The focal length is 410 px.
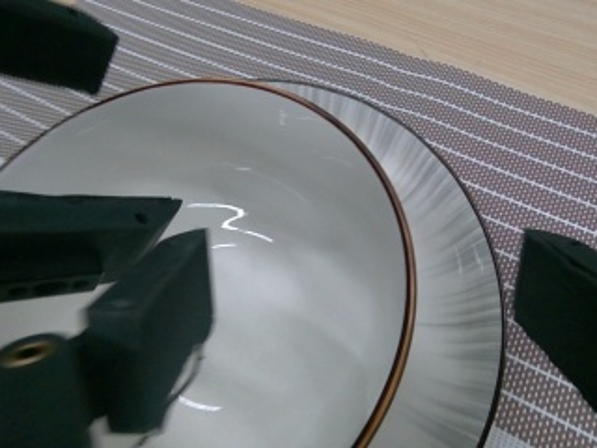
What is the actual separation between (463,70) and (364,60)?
53 mm

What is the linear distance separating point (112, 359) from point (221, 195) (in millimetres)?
125

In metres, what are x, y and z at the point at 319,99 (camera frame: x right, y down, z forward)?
(0.009, -0.053, 0.172)

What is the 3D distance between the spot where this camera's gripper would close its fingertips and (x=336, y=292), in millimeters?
50

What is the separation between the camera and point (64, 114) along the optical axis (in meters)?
0.228

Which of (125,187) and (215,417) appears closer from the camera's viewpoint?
(215,417)

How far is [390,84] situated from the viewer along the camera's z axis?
0.209 meters

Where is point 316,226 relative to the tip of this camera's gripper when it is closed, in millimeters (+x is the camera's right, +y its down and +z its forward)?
(-9, -5, 58)

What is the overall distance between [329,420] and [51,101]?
0.728ft

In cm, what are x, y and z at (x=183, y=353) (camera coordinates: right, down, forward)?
(-2.2, 2.5, 7.9)

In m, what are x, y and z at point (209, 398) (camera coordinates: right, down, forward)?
(-0.031, 0.062, 0.147)

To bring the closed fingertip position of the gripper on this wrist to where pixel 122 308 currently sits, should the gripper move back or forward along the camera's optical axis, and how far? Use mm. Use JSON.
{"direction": "back", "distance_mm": 48}

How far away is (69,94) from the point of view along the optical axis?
235 mm

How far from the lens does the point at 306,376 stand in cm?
14.5

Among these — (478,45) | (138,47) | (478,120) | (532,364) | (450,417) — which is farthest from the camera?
(138,47)

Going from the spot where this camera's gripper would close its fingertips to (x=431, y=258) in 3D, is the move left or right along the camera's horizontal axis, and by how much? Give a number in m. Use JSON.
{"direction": "right", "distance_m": 0.033}

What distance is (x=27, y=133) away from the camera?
0.226m

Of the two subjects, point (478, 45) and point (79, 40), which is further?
point (478, 45)

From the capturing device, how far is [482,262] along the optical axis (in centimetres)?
13.2

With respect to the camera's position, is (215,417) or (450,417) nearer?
(450,417)

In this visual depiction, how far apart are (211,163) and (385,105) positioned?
0.299ft

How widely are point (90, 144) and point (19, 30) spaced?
62mm

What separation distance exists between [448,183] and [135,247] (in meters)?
0.111

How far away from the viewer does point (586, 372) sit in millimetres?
72

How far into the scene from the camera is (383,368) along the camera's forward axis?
14.0 cm

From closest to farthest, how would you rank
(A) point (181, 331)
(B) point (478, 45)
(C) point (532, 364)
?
(A) point (181, 331)
(C) point (532, 364)
(B) point (478, 45)

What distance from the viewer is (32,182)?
0.531 feet
